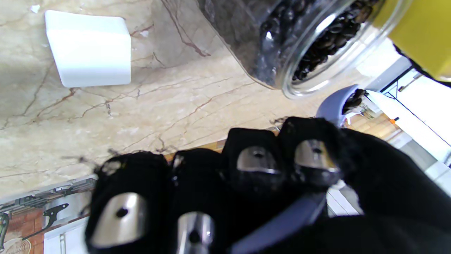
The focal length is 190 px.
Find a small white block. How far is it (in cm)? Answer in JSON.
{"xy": [90, 41], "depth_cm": 15.5}
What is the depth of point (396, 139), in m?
0.835
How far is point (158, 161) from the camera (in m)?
0.086
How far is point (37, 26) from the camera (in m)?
0.154
